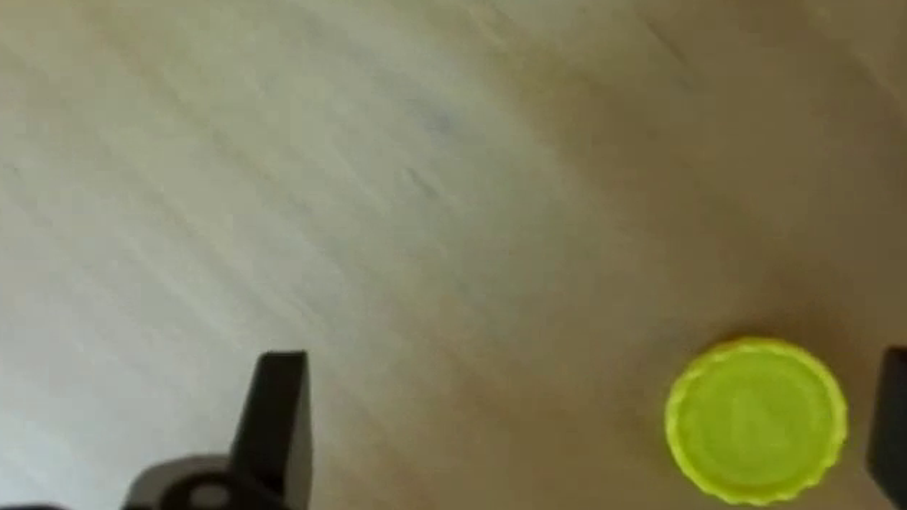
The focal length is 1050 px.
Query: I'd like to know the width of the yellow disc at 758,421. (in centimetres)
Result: 3.3 centimetres, roughly.
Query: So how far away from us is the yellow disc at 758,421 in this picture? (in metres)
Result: It's roughly 0.194 metres from the lens.
